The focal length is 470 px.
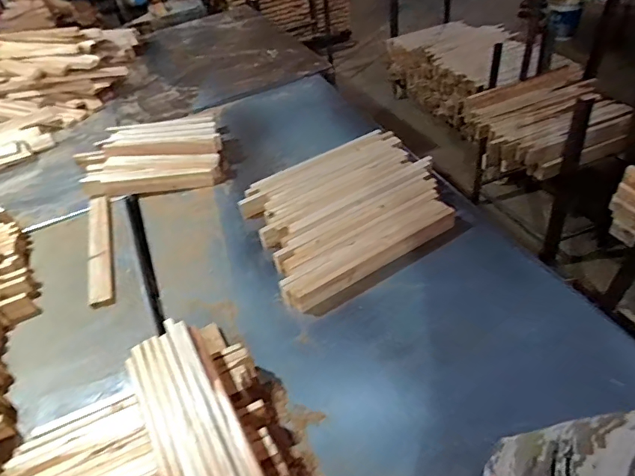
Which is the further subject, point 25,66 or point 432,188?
point 25,66

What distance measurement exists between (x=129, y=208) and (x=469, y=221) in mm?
1030

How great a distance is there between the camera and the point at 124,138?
5.422ft

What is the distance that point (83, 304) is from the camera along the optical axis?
119.7cm

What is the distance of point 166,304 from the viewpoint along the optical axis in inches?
48.22

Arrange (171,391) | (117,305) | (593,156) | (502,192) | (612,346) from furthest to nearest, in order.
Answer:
(502,192)
(593,156)
(117,305)
(612,346)
(171,391)

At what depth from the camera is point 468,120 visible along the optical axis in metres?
1.990

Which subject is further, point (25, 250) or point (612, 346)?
point (25, 250)

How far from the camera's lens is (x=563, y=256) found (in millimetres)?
2064

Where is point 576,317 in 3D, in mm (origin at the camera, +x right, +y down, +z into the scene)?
(573, 177, 1066)

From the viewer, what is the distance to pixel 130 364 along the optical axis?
93.2cm

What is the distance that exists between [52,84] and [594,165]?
2.341 meters

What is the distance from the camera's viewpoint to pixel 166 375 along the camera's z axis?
0.885 metres

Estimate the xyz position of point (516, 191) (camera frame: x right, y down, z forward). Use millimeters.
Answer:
(1043, -246, 2514)

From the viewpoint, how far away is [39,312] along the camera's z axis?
3.955ft

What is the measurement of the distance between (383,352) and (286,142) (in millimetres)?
1057

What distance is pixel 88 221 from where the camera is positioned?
1437 millimetres

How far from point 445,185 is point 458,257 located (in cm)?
27.3

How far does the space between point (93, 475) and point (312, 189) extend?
0.903 meters

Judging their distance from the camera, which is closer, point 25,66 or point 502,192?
point 25,66

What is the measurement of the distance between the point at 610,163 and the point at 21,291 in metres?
2.122

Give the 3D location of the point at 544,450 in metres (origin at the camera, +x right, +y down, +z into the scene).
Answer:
(0.169, 0.158, 0.357)

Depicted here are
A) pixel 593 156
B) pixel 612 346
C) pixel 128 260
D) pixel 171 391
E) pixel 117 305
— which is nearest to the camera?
pixel 171 391
